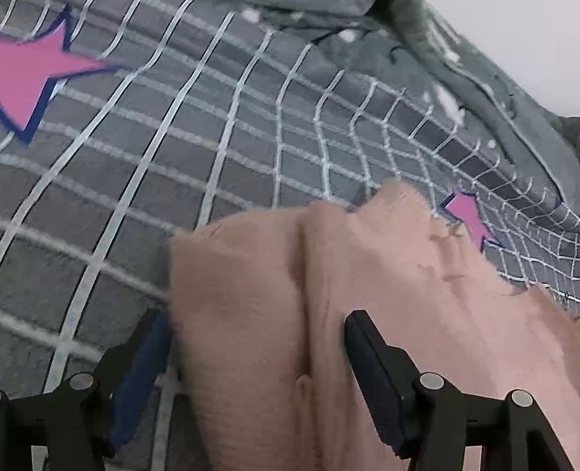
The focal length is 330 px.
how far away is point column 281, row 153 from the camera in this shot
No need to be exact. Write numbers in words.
twenty-five centimetres
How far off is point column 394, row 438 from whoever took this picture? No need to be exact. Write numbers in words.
seven centimetres
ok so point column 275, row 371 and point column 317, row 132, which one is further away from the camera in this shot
point column 317, row 132
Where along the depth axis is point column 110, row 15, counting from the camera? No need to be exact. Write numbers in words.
twenty-two centimetres
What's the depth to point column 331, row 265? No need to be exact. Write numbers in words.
fourteen centimetres
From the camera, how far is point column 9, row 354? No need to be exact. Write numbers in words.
eight centimetres
